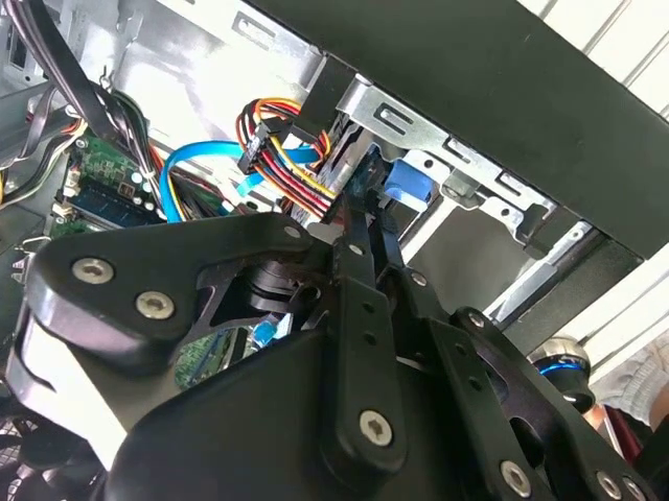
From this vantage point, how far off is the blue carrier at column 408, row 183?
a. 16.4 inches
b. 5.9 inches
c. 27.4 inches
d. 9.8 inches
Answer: b. 5.9 inches
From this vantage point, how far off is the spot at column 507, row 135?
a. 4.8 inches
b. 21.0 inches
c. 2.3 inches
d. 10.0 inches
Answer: a. 4.8 inches
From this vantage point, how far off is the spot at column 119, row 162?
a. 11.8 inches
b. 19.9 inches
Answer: a. 11.8 inches
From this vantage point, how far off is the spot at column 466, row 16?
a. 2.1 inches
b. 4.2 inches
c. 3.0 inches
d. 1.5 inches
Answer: b. 4.2 inches
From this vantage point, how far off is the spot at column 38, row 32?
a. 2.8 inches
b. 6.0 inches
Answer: b. 6.0 inches
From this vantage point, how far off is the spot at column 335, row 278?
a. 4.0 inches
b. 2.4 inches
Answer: a. 4.0 inches
